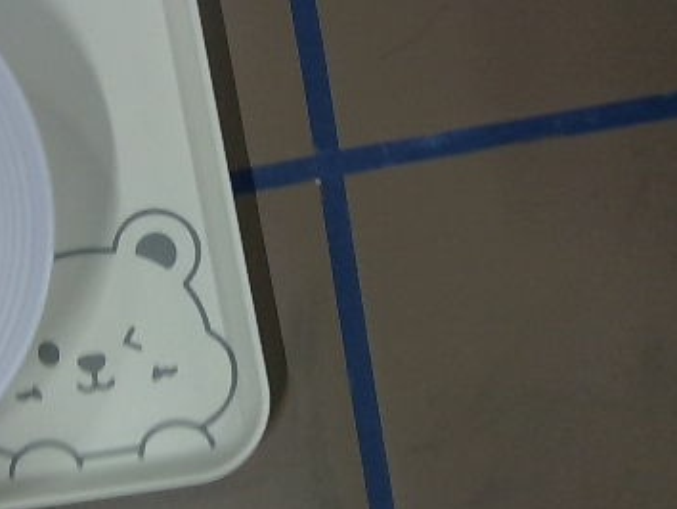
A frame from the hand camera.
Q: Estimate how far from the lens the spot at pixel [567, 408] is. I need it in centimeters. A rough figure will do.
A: Close to 36 cm.
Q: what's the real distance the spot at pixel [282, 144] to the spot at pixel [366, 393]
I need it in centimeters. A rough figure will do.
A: About 10 cm.
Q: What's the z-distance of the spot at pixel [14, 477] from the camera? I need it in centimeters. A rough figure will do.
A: Close to 36 cm.
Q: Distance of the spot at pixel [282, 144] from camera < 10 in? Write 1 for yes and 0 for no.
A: 0
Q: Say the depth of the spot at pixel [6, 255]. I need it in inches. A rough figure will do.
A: Roughly 13 in from the viewpoint.
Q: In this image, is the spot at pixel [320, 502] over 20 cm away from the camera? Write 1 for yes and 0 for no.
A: 1
